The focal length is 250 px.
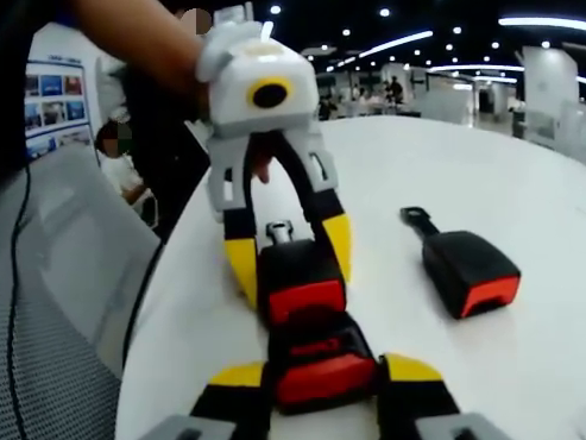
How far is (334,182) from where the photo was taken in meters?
0.19

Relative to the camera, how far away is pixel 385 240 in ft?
0.71

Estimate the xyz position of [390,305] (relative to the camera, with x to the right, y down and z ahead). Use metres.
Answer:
(0.063, 0.054, 0.147)

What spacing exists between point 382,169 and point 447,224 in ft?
0.71

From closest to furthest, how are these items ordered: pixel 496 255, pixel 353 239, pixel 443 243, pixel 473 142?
pixel 496 255 → pixel 443 243 → pixel 353 239 → pixel 473 142

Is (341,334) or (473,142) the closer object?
(341,334)

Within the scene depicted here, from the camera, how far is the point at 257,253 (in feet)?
0.56

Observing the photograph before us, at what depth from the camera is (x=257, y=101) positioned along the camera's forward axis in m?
0.15

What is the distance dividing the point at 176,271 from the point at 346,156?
1.440 feet

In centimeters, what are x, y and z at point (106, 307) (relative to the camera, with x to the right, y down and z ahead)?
(-17.5, 7.2, 17.4)

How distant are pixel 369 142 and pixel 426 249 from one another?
57.9cm

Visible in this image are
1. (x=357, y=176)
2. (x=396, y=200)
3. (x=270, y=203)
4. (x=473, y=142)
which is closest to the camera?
(x=396, y=200)

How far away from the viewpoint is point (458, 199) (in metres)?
0.27

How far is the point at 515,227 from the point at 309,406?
267 mm

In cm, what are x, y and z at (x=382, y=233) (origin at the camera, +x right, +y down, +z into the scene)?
(8.4, 1.2, 22.8)

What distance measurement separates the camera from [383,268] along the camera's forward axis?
0.18 metres

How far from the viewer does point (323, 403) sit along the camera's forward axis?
0.09 meters

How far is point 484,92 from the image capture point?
144.10 inches

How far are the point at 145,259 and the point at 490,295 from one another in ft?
1.09

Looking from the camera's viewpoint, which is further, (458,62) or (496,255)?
(458,62)

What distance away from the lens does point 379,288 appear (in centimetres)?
16.3

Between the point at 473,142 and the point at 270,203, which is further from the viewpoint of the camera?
the point at 473,142

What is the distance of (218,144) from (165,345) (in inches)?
5.96
